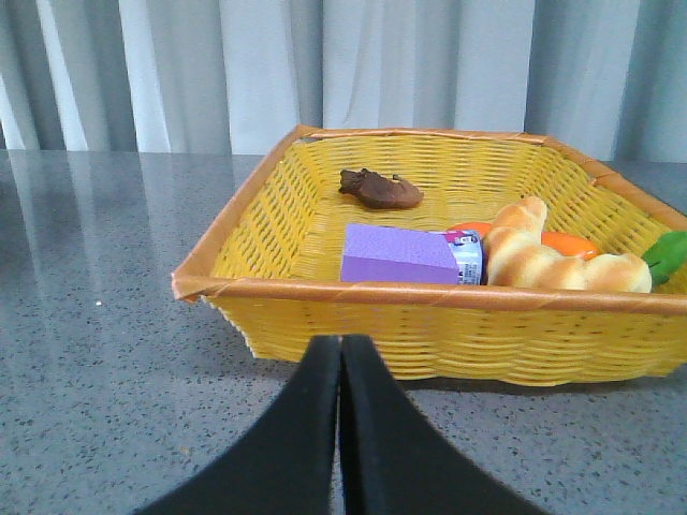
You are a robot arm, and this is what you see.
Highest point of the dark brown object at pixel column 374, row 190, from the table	4.0 centimetres
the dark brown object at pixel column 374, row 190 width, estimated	3.2 centimetres
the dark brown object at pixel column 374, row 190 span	8.2 centimetres
